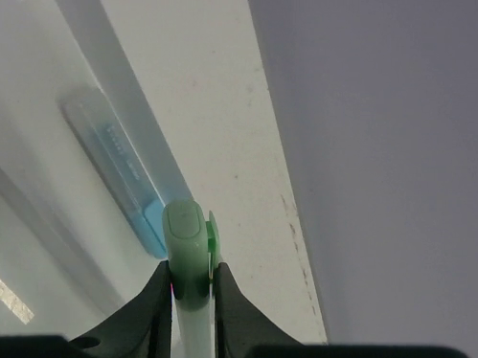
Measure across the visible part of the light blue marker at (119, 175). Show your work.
Actual size ~ 2.4 cm
Endpoints: (105, 184), (140, 165)
Apparent size = sqrt((140 - 105)**2 + (184 - 165)**2) = 40 px
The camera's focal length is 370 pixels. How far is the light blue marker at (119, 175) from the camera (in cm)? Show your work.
Depth = focal length * actual size / apparent size = 370 * 2.4 / 40 = 22.2 cm
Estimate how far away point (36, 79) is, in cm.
18.5
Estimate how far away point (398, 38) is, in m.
0.274
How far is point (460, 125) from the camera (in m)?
0.287
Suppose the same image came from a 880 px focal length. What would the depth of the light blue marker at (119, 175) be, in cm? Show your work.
Depth = focal length * actual size / apparent size = 880 * 2.4 / 40 = 52.8 cm
